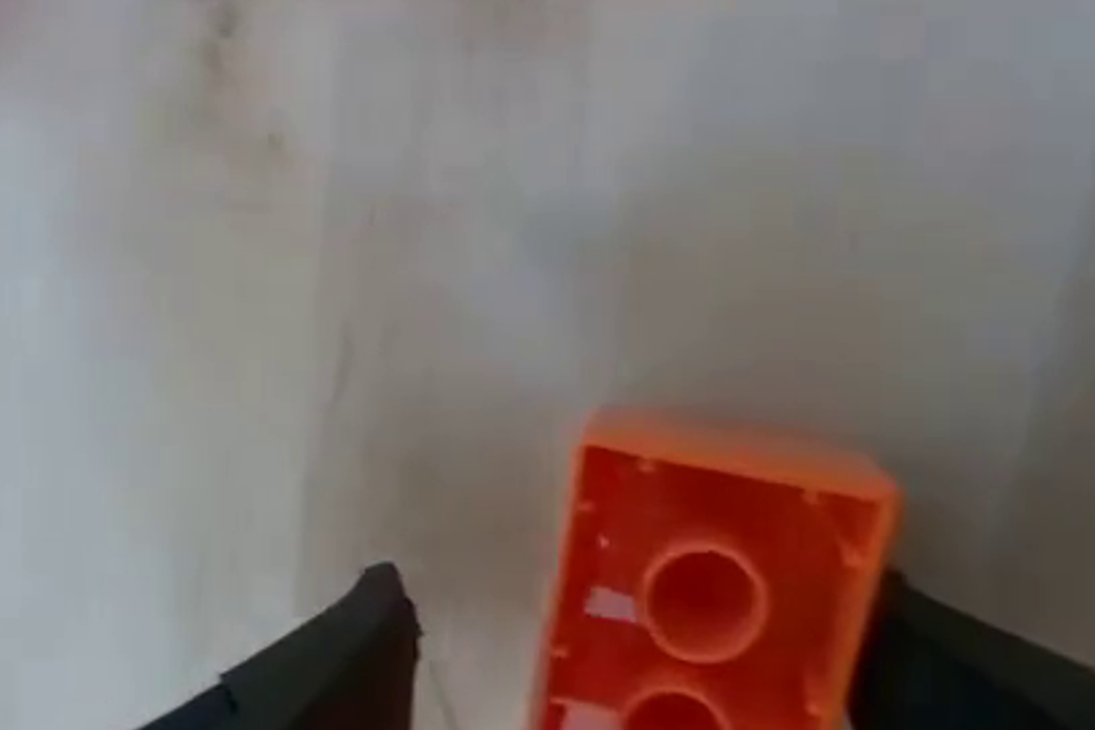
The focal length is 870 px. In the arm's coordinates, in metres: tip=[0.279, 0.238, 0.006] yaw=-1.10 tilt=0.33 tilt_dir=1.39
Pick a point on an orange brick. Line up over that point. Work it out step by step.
Orange brick: pixel (699, 674)
Spot straight below the gripper: (625, 615)
Error right in the picture ≈ 0.012 m
Error up in the picture ≈ 0.003 m
Picture right, in the arm's axes = (cos(yaw), sin(yaw)) = (cos(-1.10), sin(-1.10)) = (0.454, -0.891)
Picture up, in the arm's axes = (-sin(yaw), cos(yaw)) = (0.891, 0.454)
Move = error right × picture right + error up × picture up = 0.012 × (0.454, -0.891) + 0.003 × (0.891, 0.454) = (0.008, -0.009) m
New position = tip + move = (0.279, 0.238) + (0.008, -0.009) = (0.287, 0.229) m
Distance to move = √(0.008² + (-0.009)²) = 0.012 m
Lined up before moving (within 0.02 m)? 0.012 < 0.02, so yes
